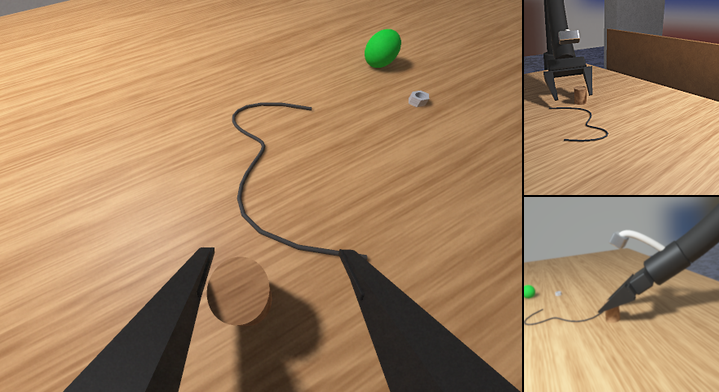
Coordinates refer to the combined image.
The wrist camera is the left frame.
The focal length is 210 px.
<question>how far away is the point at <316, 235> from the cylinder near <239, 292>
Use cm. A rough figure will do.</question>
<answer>About 8 cm.</answer>
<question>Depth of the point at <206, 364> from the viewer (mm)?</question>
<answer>About 125 mm from the camera.</answer>
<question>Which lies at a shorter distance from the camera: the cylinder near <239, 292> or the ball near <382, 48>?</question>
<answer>That would be the cylinder.</answer>
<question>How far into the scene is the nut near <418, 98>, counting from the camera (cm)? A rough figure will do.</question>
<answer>Estimated at 22 cm.</answer>
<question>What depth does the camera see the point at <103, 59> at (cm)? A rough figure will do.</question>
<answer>The point at <103, 59> sits about 35 cm away.</answer>
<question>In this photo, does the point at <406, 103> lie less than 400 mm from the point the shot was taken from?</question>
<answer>yes</answer>
